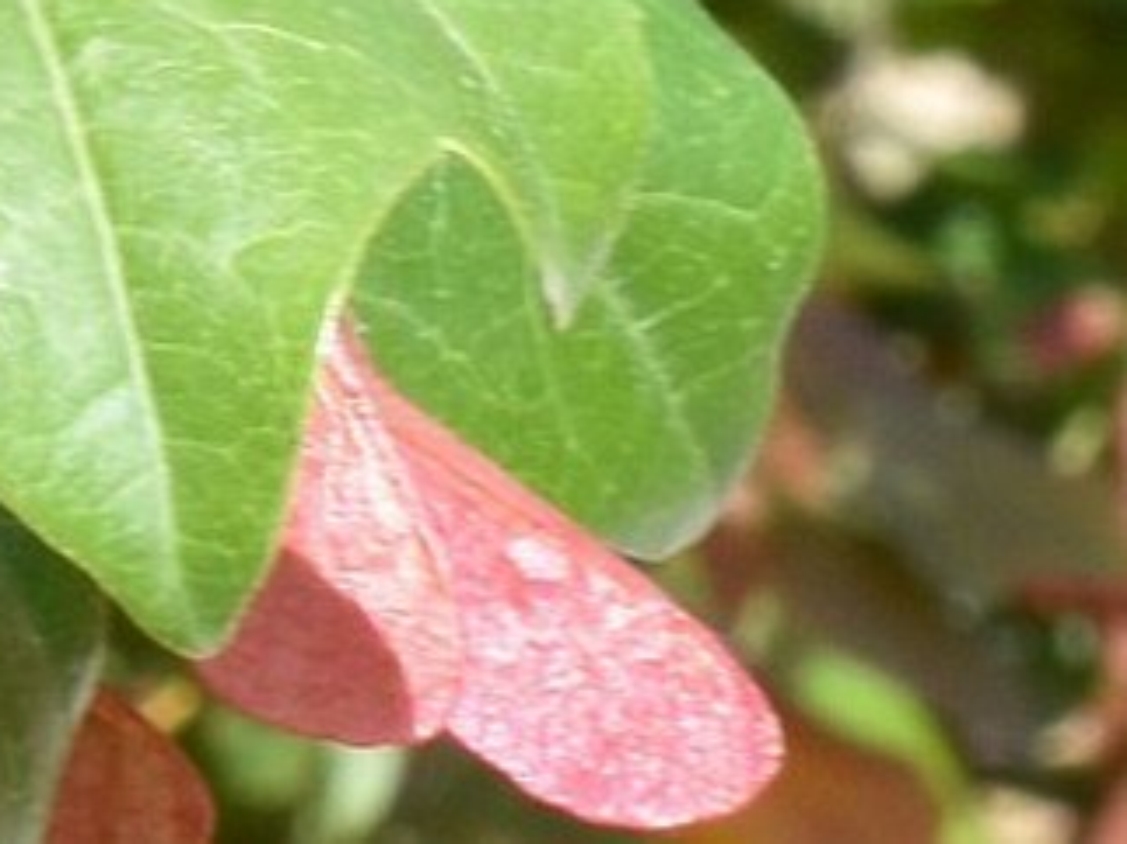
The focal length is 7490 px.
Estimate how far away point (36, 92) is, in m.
0.23
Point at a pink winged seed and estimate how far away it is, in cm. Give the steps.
Pixel: (509, 614)
Opposite edges: (292, 516), (761, 782)
Apparent size = √((761 - 292)² + (782 - 516)²) = 539 px
Actual size ≈ 1.8 cm
Distance from the camera = focal length × actual size / apparent size = 7490 × 1.8 / 539 = 25.0 cm
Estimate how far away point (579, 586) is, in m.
0.26
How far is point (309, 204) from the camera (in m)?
0.23
